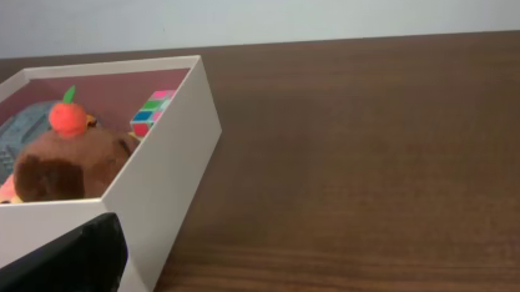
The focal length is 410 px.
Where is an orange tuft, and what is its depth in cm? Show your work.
Pixel: (66, 115)
Endpoints: (67, 104), (67, 137)
Size in pixels = 137 - 104 = 33 px
Physical size ~ 2.2 cm
Depth = focal length * physical size / size in pixels = 410 * 2.2 / 33 = 27.3 cm
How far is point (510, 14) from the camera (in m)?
0.580
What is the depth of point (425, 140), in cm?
39.3
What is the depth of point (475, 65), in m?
0.510
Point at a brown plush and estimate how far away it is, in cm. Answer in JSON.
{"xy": [69, 167], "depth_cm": 26.1}
